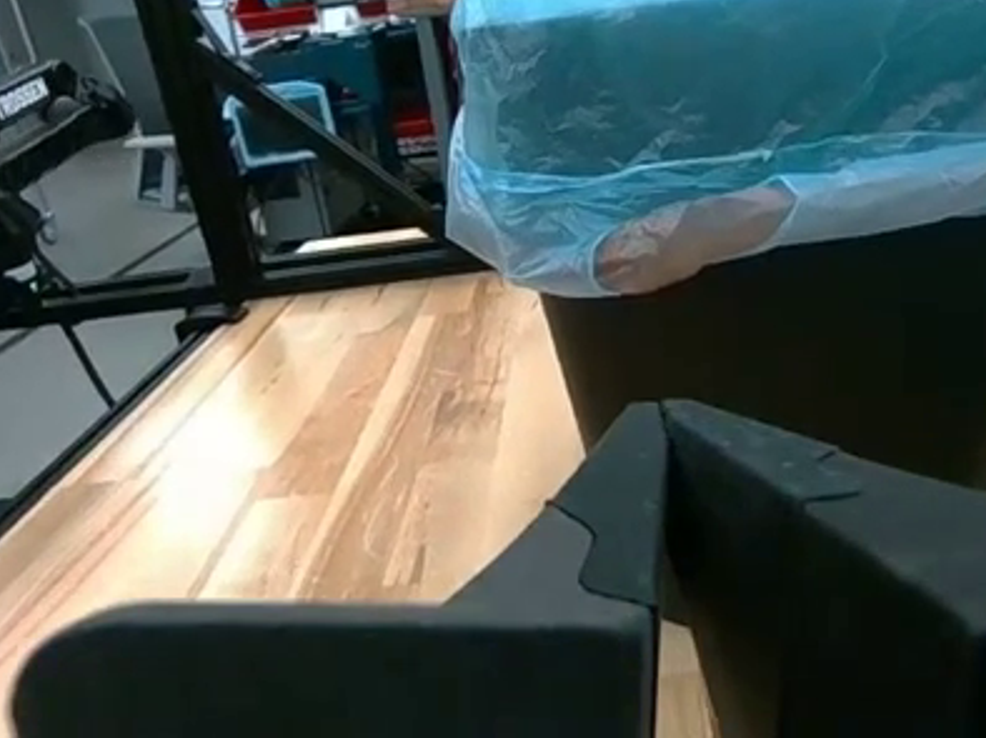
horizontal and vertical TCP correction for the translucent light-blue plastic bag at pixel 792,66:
right: 4.3 centimeters, up: 3.7 centimeters
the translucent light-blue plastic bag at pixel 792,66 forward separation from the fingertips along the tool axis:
11.9 centimeters
